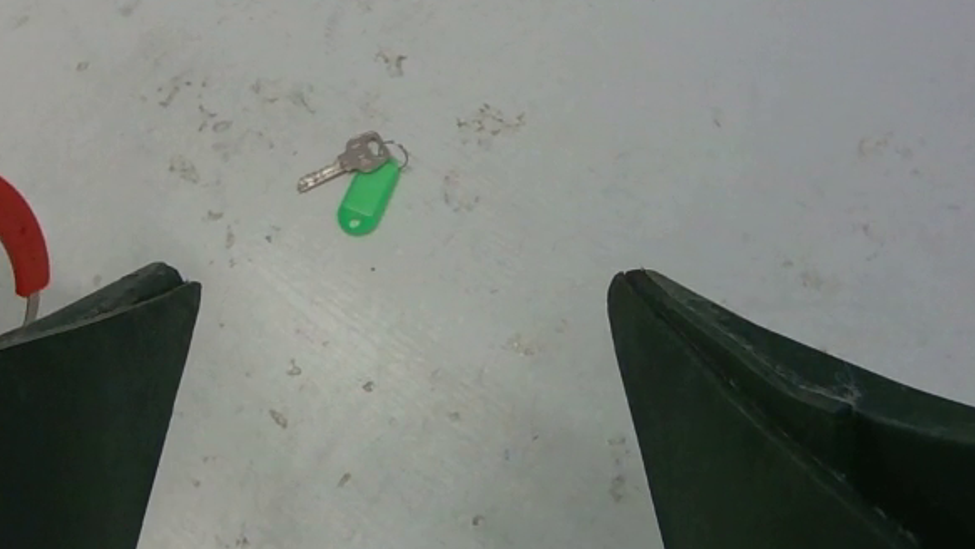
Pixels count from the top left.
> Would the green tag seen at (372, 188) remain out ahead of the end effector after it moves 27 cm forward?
nope
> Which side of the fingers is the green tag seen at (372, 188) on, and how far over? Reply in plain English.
To be in line with the green tag seen at (372, 188), the fingertips should slide 1.8 cm left.
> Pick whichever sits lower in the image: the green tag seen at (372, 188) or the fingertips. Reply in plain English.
The fingertips are lower in the image.
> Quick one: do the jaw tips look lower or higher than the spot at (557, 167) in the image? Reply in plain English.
The jaw tips are lower in the image.
